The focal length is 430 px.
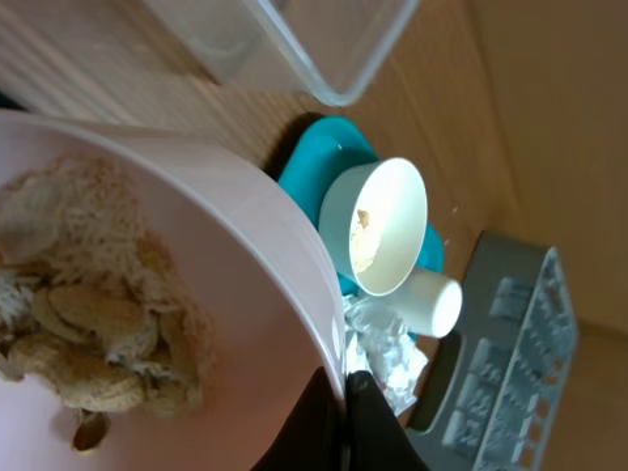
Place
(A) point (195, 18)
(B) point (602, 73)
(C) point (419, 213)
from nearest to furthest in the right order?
(A) point (195, 18) < (C) point (419, 213) < (B) point (602, 73)

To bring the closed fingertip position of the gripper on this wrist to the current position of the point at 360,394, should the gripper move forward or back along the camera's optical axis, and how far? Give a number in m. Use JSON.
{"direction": "back", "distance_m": 0.018}

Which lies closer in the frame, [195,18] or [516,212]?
[195,18]

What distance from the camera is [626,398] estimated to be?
96.7 cm

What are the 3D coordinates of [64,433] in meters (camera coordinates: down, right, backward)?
(0.061, -0.077, -0.135)

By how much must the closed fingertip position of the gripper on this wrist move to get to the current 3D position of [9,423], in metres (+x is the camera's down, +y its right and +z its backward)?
(0.020, -0.093, -0.033)

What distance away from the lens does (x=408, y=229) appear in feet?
1.332

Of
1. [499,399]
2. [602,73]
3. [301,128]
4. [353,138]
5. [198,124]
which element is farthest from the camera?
[499,399]

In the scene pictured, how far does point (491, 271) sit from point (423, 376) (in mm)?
184

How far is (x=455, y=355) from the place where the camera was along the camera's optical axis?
59.4 centimetres

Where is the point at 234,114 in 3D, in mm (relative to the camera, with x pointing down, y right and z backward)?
(-81, -52, -289)

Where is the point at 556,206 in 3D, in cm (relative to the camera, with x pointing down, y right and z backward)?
(-5.2, 43.2, -72.7)

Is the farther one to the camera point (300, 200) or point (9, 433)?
point (300, 200)

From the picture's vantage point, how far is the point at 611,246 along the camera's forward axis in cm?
74.5

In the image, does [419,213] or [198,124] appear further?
[419,213]

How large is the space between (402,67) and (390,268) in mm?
199

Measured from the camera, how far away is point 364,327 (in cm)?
38.9

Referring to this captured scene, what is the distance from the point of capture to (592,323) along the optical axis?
3.465ft

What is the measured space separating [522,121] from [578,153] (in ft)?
0.315

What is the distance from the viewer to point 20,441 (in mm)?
129

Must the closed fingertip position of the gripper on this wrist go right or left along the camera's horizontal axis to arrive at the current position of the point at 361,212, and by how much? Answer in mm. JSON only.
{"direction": "right", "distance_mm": 38}

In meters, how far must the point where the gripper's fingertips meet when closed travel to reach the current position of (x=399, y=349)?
0.293

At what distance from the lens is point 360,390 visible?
7.9 centimetres

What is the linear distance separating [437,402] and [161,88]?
20.73 inches

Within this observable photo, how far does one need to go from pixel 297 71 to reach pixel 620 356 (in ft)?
3.871

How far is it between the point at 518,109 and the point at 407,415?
0.459 m

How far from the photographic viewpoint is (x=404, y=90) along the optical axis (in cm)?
42.5
